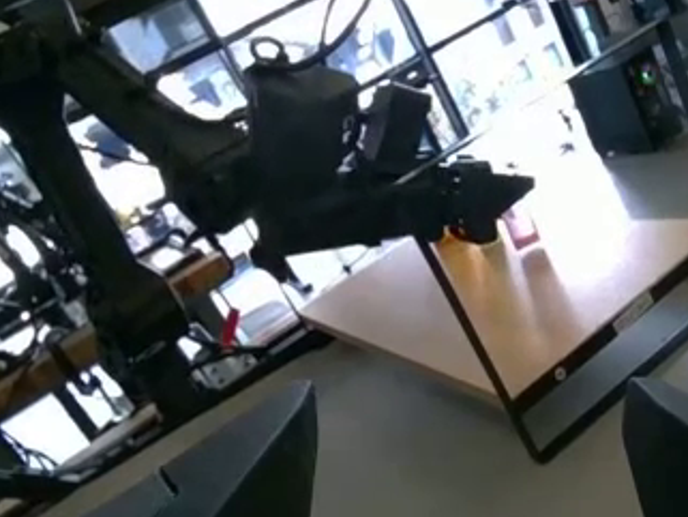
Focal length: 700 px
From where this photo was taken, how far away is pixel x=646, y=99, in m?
2.945 m or so.
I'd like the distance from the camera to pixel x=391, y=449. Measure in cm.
Somewhere near 50.0 cm.
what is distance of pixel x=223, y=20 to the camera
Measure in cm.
Maybe 333.7 cm.
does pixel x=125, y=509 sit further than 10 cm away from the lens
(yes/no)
no
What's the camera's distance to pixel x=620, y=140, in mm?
I'd estimate 3098 mm.
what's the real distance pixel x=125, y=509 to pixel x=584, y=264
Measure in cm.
~46.8 cm
